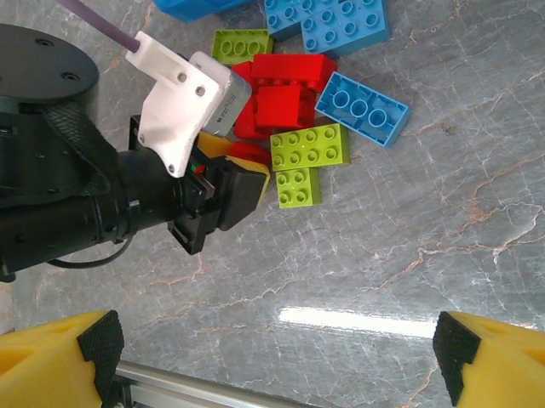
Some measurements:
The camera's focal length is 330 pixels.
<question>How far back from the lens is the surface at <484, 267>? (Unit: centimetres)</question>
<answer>Its depth is about 23.0 centimetres.</answer>
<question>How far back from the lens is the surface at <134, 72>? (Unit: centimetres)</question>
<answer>Its depth is about 40.2 centimetres.</answer>
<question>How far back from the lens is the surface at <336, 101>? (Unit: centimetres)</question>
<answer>Its depth is about 25.7 centimetres.</answer>
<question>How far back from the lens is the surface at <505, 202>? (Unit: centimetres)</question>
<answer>Its depth is about 22.2 centimetres.</answer>
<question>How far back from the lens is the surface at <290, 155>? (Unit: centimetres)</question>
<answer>Its depth is about 27.6 centimetres.</answer>
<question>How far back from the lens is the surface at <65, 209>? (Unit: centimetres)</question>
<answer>Its depth is about 18.1 centimetres.</answer>
